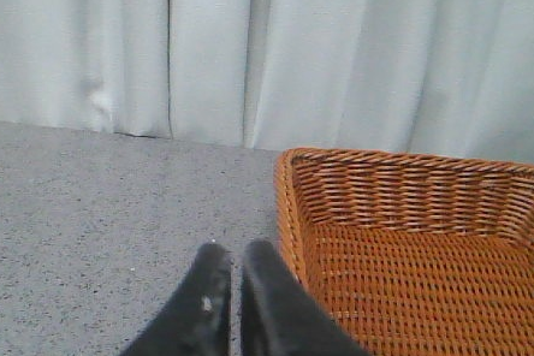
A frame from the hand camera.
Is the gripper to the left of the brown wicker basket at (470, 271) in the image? Yep
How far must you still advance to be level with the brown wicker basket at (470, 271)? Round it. Along the gripper's pointing direction, the brown wicker basket at (470, 271) lies ahead of the fingertips by 28 cm.
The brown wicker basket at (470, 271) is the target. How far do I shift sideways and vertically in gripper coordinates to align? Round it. The in-plane displacement from the gripper axis to the brown wicker basket at (470, 271) amounts to 18 cm to the right and 17 cm down.
